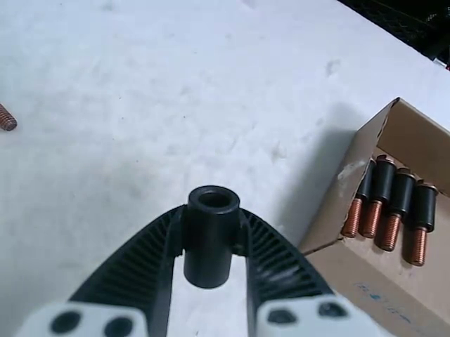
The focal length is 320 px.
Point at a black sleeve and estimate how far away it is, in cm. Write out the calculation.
Location: (209, 242)
Endpoints: (212, 185), (217, 287)
Span in the image = √((217 - 212)² + (287 - 185)²) = 102 px
Real span ≈ 4.2 cm
Depth = focal length × real span / span in the image = 320 × 4.2 / 102 = 13.2 cm
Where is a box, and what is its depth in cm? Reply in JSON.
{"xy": [365, 150], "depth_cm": 23.1}
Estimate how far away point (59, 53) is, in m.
0.248
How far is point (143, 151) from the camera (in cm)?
22.7
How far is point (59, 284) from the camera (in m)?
0.176
